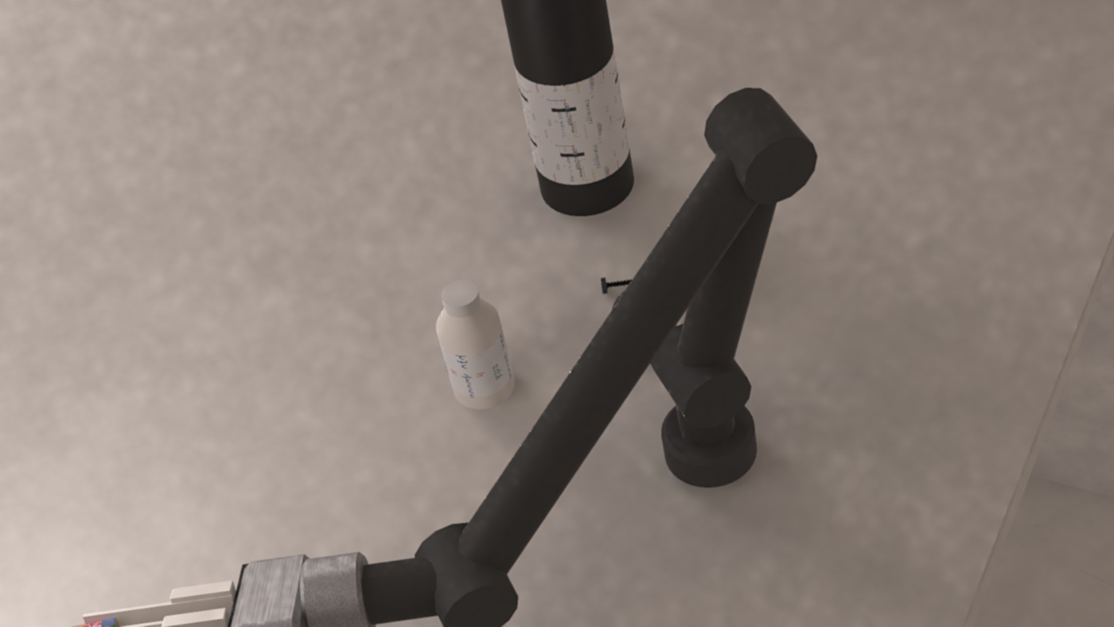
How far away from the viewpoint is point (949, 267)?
1.60m

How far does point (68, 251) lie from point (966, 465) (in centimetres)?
86.5

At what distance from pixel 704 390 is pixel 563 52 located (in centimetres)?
34.5

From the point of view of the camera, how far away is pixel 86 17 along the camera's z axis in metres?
2.04

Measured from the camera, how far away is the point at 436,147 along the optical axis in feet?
5.94

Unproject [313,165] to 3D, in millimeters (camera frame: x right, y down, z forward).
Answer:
(-236, -144, 1819)

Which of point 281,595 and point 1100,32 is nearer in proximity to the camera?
point 281,595

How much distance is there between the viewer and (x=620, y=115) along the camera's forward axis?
1.66 metres

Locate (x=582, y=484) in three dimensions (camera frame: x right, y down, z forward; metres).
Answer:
(0.021, 0.137, 1.500)

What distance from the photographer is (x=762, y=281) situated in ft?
5.33

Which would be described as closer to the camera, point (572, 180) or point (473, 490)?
point (473, 490)

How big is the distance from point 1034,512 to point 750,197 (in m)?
1.28

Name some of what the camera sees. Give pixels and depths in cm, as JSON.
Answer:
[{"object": "bottle", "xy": [473, 347], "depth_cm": 151.6}]

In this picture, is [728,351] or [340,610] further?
[728,351]

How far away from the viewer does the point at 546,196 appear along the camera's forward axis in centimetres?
172.3

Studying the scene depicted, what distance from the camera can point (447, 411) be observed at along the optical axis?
5.166 feet

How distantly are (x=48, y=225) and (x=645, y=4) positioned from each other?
63.3 cm

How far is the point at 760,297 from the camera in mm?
1612
